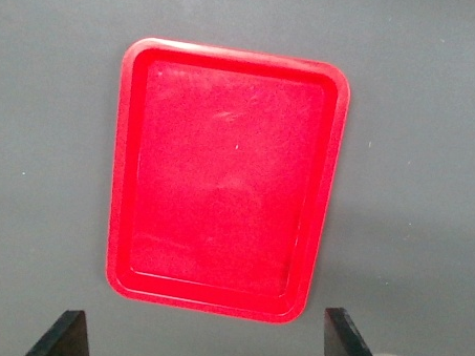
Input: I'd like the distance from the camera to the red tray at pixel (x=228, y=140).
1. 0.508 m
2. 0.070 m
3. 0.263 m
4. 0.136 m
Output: 1. 0.508 m
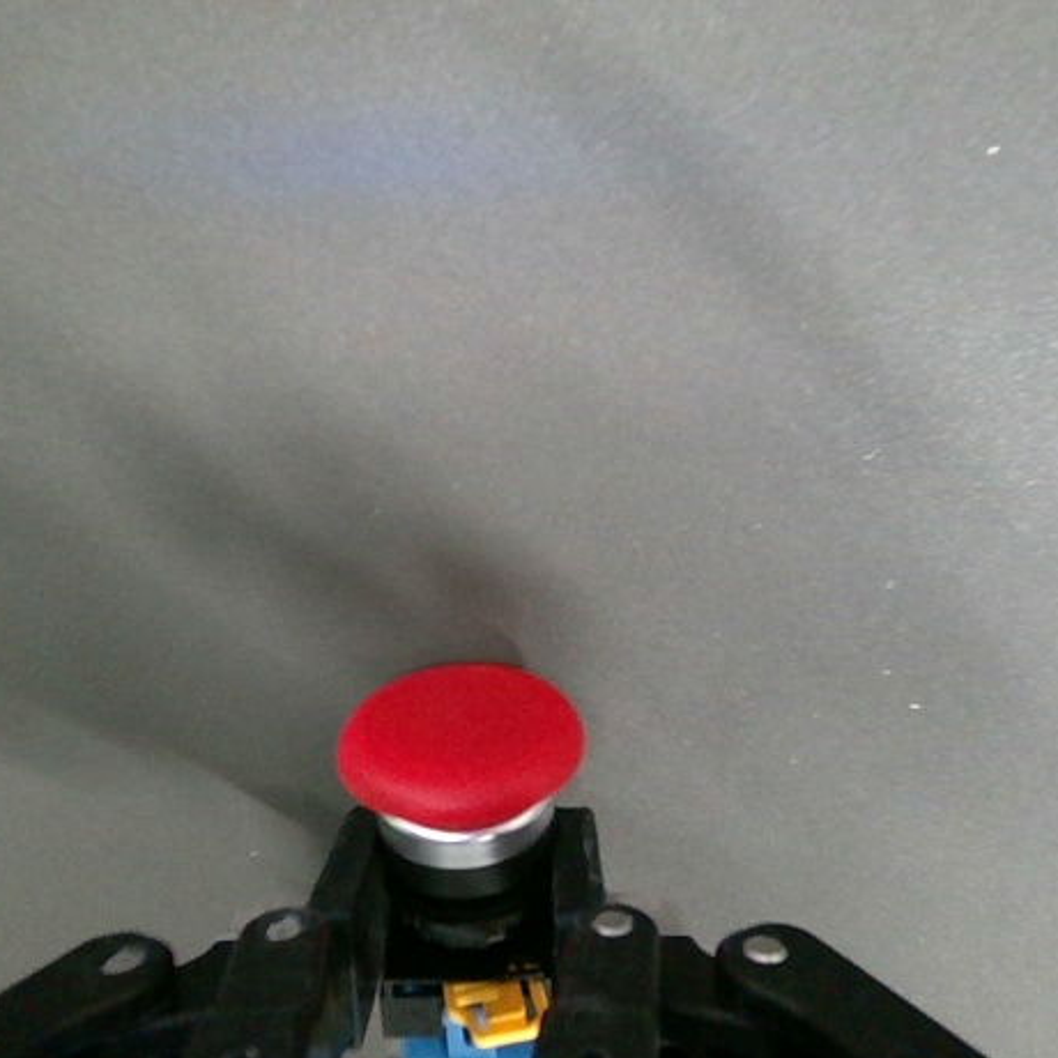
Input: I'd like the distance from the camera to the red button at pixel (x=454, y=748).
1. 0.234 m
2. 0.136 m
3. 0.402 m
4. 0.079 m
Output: 2. 0.136 m
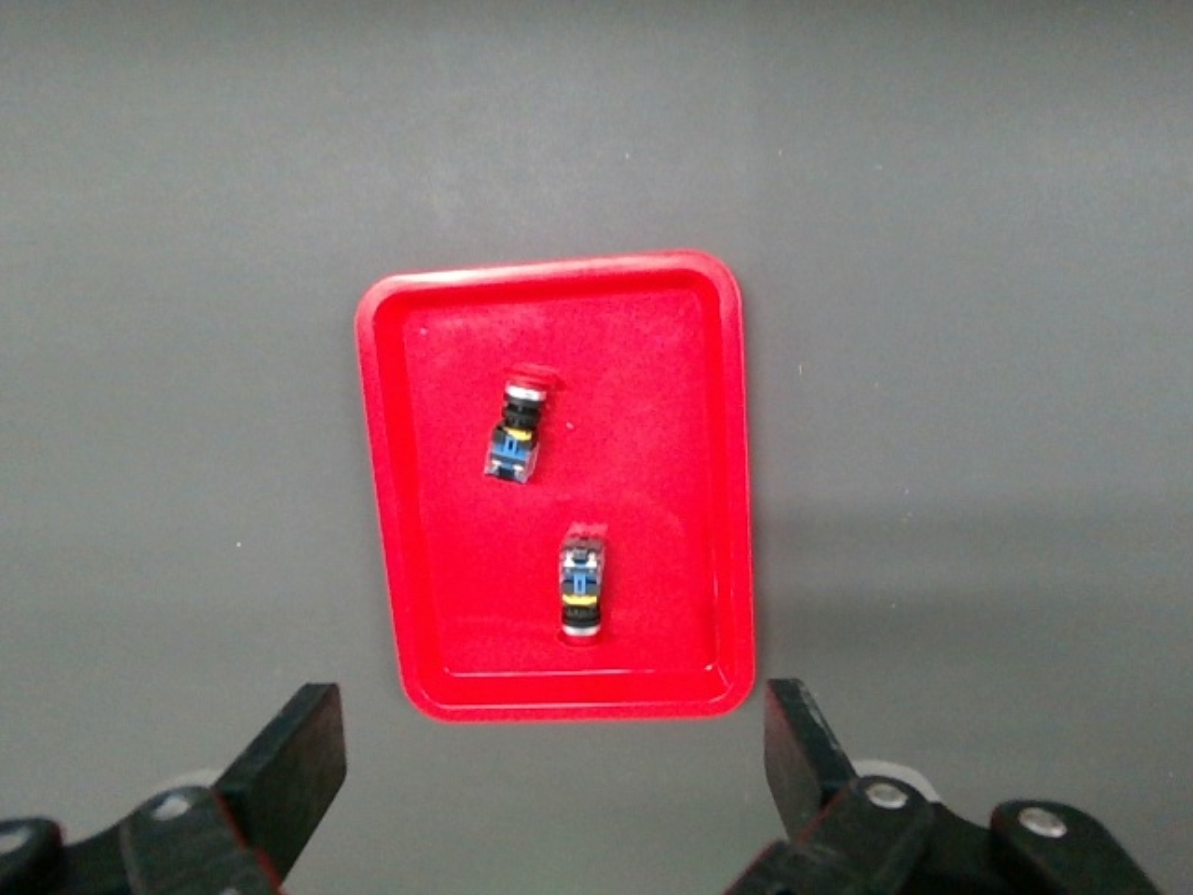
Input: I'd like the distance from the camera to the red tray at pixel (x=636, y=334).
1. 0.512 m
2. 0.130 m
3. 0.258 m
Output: 1. 0.512 m
